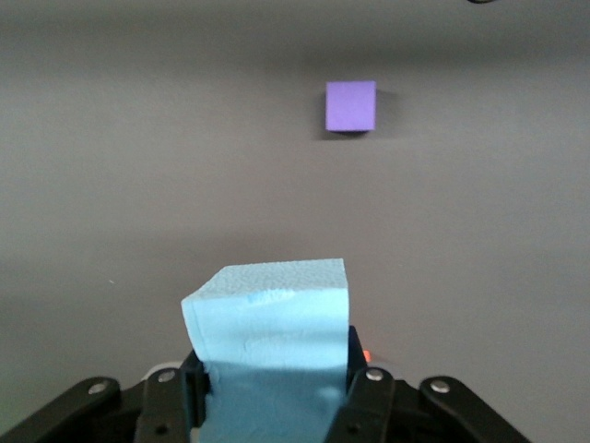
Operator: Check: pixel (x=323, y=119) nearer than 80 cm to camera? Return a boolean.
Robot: True
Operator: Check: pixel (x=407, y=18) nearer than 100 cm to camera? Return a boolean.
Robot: True
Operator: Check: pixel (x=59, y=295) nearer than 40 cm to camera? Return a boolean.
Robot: False
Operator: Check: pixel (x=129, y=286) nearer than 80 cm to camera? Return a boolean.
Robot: True
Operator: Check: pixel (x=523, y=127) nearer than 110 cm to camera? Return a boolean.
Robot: True
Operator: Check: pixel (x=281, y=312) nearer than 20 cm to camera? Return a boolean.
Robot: True
